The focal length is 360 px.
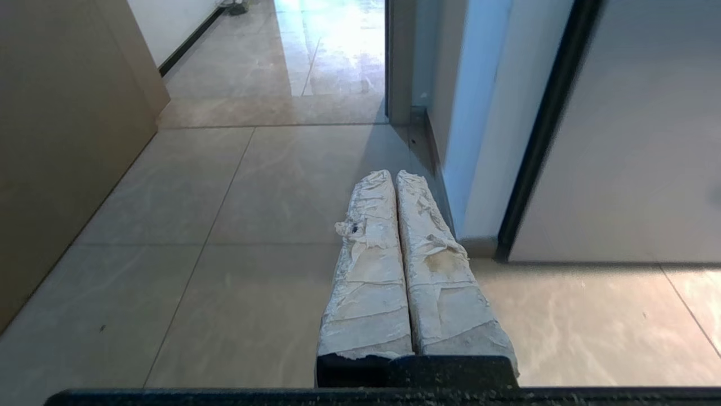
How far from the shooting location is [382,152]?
4.340 feet

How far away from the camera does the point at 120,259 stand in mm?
1015

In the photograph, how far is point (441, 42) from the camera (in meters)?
1.103

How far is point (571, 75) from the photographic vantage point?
0.595 meters

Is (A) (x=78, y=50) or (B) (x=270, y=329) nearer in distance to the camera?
(B) (x=270, y=329)

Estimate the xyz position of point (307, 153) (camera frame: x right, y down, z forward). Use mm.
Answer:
(-198, -189, 1341)

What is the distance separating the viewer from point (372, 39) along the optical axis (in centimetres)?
210.5

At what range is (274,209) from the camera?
3.727 feet

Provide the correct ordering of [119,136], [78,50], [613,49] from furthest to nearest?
[119,136], [78,50], [613,49]

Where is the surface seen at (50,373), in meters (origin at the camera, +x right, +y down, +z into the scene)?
(-0.684, 0.370, 0.795)

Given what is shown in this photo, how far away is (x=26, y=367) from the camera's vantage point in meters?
0.808

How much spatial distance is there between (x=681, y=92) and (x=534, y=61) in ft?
0.808

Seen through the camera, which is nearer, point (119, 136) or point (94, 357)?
point (94, 357)

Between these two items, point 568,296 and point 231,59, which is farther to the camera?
point 231,59

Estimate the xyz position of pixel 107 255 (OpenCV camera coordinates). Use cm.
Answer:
(-72.3, 14.4, 103.0)

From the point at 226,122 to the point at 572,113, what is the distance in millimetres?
1299

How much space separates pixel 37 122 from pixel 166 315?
0.630 meters

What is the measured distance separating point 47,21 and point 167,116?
1.936 ft

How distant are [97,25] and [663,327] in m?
1.808

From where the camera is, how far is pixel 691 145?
67.5 centimetres

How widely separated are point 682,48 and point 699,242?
554 millimetres

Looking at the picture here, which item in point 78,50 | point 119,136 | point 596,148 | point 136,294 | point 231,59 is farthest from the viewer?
point 231,59

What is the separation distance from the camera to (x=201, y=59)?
201.6cm
